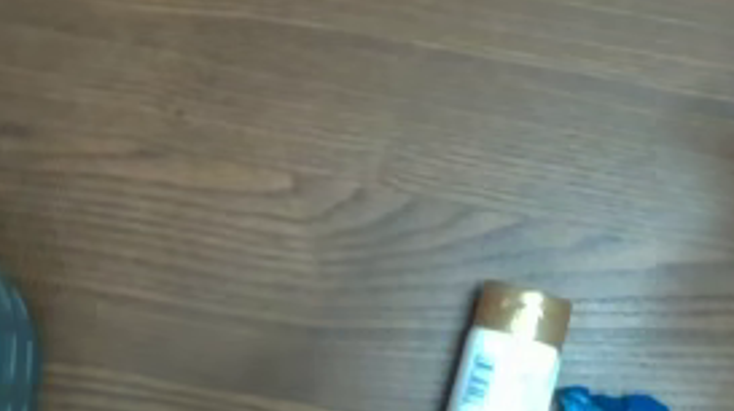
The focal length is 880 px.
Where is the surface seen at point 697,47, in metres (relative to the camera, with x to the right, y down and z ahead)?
(0.197, -0.095, 0.507)

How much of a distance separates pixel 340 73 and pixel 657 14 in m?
0.192

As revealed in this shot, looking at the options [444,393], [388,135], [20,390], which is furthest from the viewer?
[388,135]

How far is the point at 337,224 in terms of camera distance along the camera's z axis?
0.493 m

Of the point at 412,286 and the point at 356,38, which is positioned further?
the point at 356,38

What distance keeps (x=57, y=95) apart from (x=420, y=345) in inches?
9.71

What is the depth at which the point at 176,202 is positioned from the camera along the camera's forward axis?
1.645 feet

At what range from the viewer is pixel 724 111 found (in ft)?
1.628

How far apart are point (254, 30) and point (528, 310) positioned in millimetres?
228

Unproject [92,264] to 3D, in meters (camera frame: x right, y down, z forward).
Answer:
(-0.146, 0.033, 0.495)

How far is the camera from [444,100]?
507mm

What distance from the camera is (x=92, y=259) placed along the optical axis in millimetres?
496

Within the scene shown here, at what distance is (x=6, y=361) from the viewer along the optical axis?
0.411 m

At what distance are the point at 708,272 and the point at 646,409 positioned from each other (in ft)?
0.291

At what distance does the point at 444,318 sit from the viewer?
47.7 centimetres

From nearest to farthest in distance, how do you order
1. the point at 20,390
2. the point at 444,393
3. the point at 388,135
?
the point at 20,390
the point at 444,393
the point at 388,135

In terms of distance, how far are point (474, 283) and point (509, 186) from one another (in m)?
0.059

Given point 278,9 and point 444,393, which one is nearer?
point 444,393

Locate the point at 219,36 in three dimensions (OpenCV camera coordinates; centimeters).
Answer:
(-8.2, -9.6, 52.4)

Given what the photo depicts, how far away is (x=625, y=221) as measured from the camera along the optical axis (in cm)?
48.4

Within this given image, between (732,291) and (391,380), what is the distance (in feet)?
0.653

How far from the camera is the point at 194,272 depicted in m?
0.491

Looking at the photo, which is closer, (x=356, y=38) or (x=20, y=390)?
(x=20, y=390)
